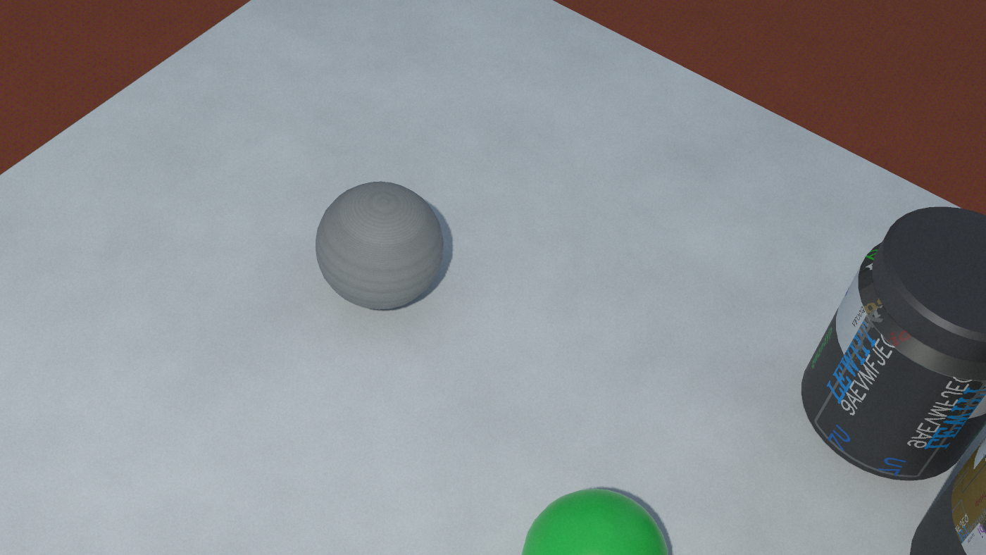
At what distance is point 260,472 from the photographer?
1.550 ft

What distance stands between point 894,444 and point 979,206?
1.156 meters

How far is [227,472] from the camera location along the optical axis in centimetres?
47.1

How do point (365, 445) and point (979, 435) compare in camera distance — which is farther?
point (979, 435)

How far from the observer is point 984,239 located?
46.6 centimetres

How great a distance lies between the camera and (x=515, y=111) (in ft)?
2.033

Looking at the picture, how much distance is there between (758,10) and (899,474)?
1.341 meters

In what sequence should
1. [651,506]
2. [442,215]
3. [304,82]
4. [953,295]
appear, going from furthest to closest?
1. [304,82]
2. [442,215]
3. [651,506]
4. [953,295]

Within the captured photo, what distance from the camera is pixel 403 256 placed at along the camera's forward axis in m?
0.494

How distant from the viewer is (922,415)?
467 mm

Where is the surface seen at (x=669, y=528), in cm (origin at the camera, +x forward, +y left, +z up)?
(47.9, -6.7, -9.5)

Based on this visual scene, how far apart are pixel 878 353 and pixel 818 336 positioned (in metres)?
0.089

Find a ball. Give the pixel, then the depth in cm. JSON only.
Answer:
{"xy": [379, 245], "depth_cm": 49.1}

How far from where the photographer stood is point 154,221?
545 millimetres

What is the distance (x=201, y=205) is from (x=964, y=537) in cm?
33.6

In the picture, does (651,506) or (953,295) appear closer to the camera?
(953,295)

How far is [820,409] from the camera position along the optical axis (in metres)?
0.504

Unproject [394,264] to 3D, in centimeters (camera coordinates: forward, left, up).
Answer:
(49.4, 3.9, 0.5)
